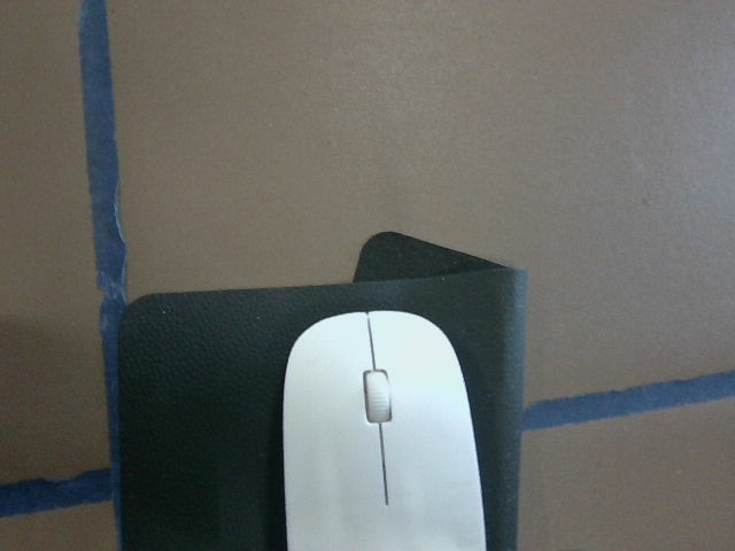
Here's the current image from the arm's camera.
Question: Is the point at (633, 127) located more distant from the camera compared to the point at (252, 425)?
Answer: Yes

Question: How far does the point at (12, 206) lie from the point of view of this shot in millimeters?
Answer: 176

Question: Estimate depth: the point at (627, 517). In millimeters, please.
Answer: 191

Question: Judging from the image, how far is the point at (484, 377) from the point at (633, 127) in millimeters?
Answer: 122

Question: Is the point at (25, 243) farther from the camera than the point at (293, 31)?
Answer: No

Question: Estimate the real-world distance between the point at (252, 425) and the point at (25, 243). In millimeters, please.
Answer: 95

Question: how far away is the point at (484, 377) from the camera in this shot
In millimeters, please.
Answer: 184

